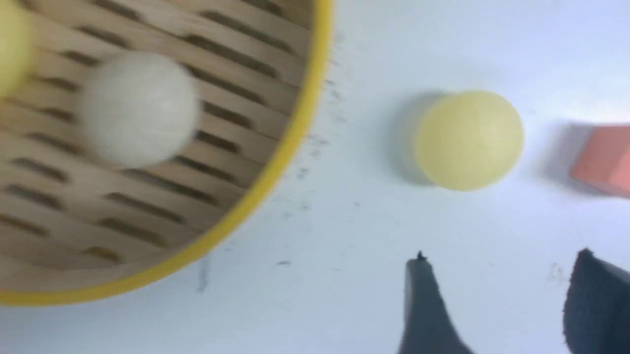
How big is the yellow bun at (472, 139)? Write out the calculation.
Actual span ≈ 5.4 cm
Opposite edges: (415, 151), (522, 130)
Apparent span = √((522 - 415)² + (151 - 130)²) = 109 px
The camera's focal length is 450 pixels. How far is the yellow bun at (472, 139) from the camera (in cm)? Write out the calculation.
Distance from the camera = focal length × actual span / apparent span = 450 × 5.4 / 109 = 22.3 cm
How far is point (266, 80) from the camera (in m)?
0.23
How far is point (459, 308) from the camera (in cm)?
27.1
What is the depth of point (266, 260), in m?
0.27
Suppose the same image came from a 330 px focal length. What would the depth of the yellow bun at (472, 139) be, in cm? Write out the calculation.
Distance from the camera = focal length × actual span / apparent span = 330 × 5.4 / 109 = 16.3 cm
